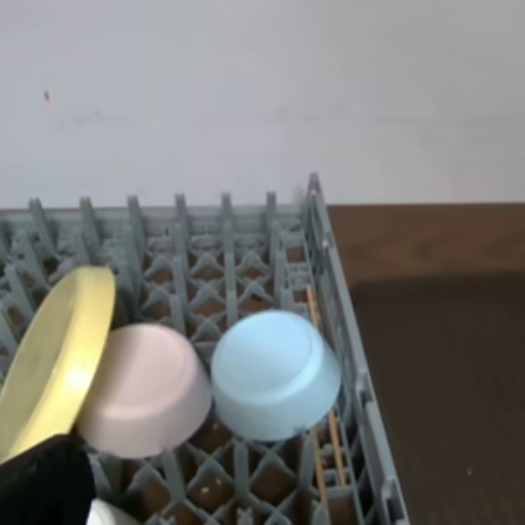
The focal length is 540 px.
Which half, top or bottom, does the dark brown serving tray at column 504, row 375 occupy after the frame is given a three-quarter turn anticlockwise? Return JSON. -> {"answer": "bottom"}
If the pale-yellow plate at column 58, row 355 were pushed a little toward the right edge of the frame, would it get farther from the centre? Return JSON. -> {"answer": "no"}
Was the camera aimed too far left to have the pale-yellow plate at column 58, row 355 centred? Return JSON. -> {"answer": "no"}
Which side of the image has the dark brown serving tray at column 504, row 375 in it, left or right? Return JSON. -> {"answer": "right"}
